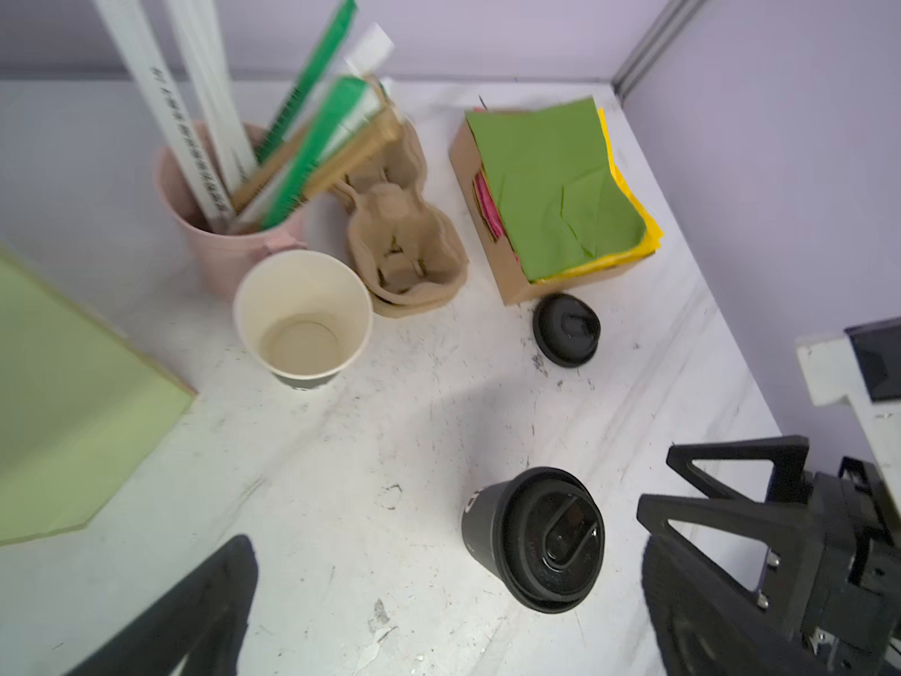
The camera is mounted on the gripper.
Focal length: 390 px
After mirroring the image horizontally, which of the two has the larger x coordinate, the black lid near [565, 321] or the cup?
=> The cup.
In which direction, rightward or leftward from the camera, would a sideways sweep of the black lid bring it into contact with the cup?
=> Leftward.
